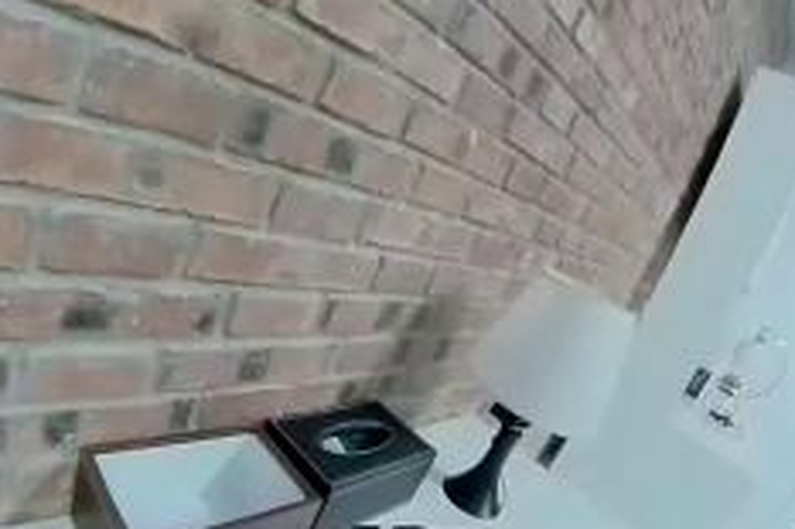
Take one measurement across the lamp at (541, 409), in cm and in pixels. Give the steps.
Physical span ≈ 16.7 cm
Endpoints: (474, 375), (587, 432)
Apparent span = √((587 − 474)² + (432 − 375)²) = 127 px
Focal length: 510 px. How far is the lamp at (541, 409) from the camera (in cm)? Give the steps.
Distance = focal length × physical span ÷ apparent span = 510 × 16.7 ÷ 127 = 67.1 cm
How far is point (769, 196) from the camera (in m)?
1.374
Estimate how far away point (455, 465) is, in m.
0.832
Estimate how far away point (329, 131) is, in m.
0.463
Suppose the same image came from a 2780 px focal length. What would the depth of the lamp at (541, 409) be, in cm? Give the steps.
Distance = focal length × physical span ÷ apparent span = 2780 × 16.7 ÷ 127 = 365.6 cm
